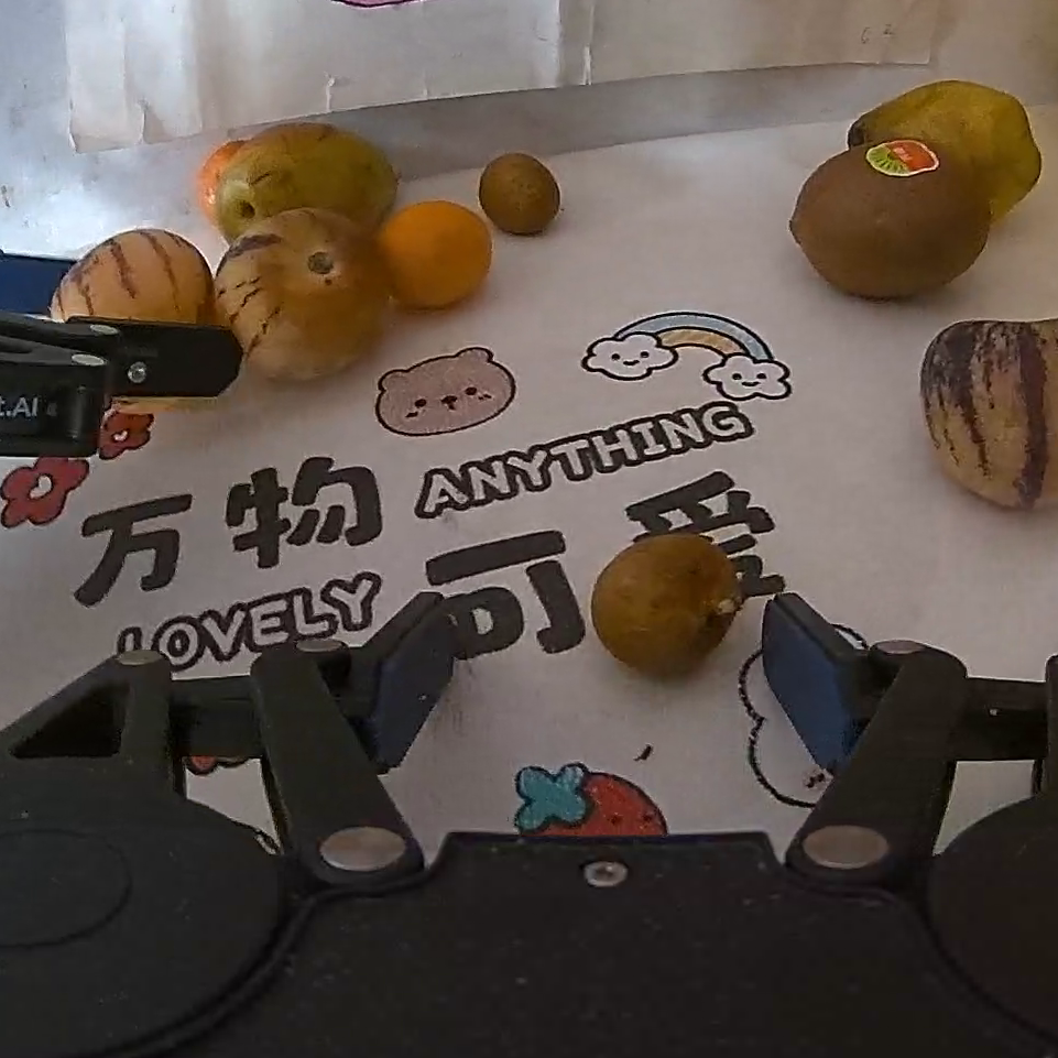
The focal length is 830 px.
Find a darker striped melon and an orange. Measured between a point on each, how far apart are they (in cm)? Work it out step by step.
Darker striped melon: pixel (1022, 402), depth ~ 16.3 cm
Orange: pixel (434, 242), depth ~ 23.1 cm
Difference across the image ~ 14.7 cm
Depth difference = 23.1 - 16.3 = 6.8 cm
Distance = sqrt(difference across the image**2 + depth difference**2) = sqrt(14.7**2 + 6.8**2) = 16.2 cm
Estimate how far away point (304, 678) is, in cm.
8.5
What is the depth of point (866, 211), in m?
0.23
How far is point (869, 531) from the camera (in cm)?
18.6
